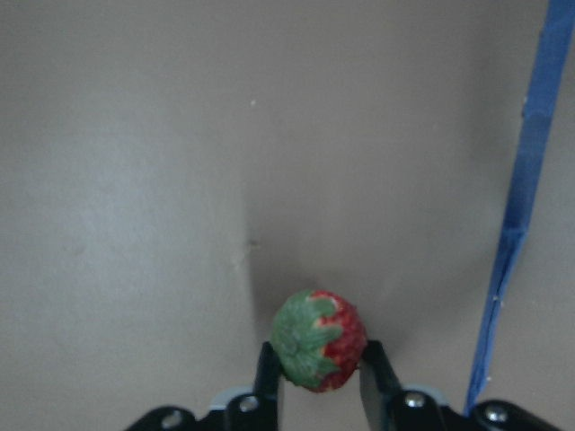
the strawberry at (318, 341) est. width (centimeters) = 3.2
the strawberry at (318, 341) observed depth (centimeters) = 13.4
